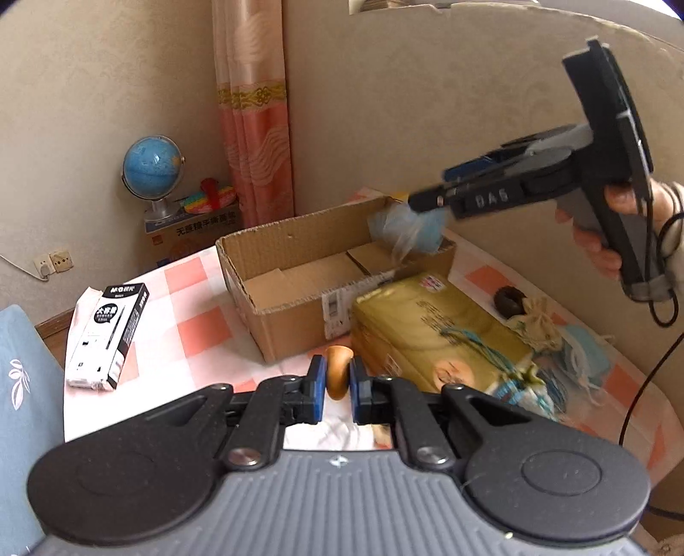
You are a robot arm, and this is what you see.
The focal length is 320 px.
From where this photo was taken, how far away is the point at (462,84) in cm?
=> 35.5
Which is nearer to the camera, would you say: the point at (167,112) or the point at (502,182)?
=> point at (502,182)
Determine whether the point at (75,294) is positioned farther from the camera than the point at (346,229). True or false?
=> true
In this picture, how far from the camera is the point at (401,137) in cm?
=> 50.1
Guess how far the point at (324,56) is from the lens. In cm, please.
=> 57.0
